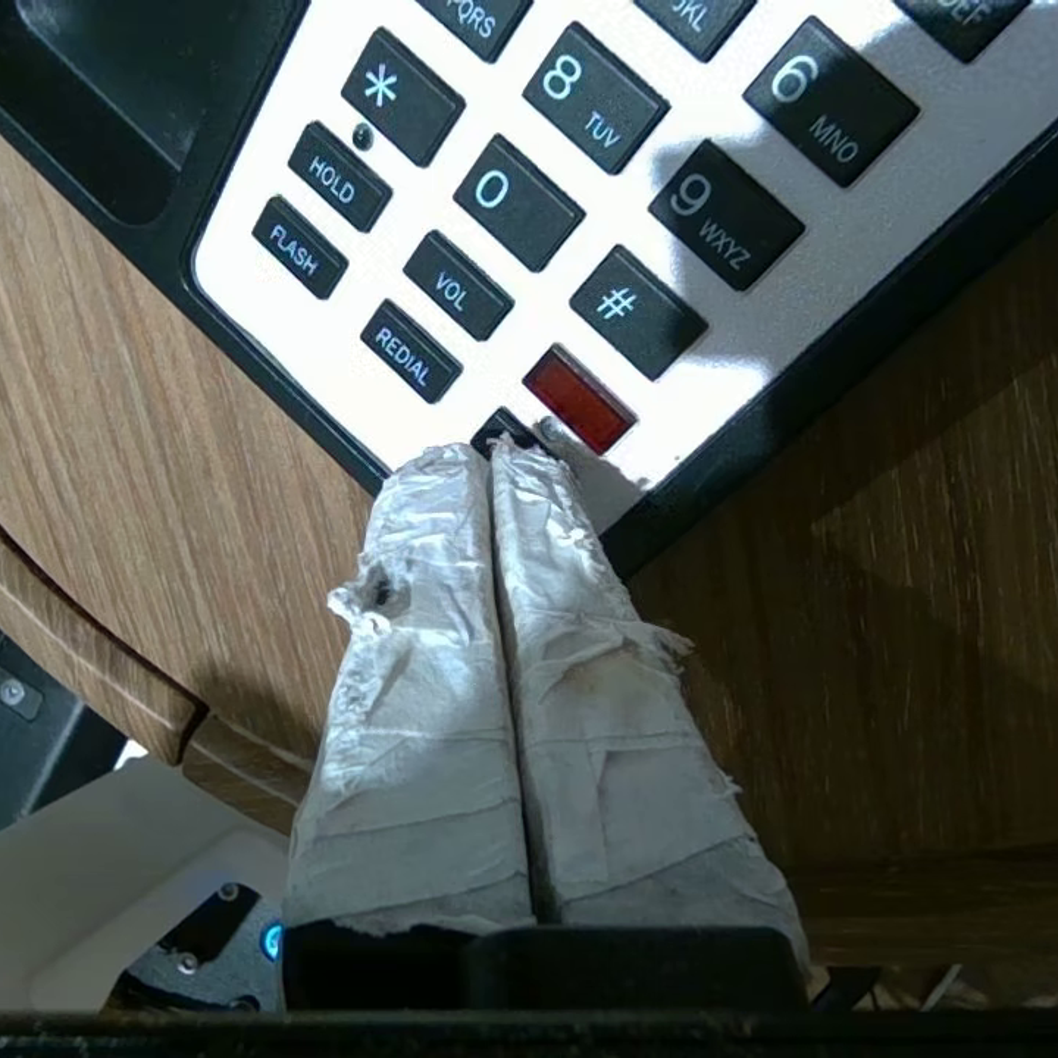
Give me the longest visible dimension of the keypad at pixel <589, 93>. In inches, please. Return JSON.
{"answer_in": 0.6}
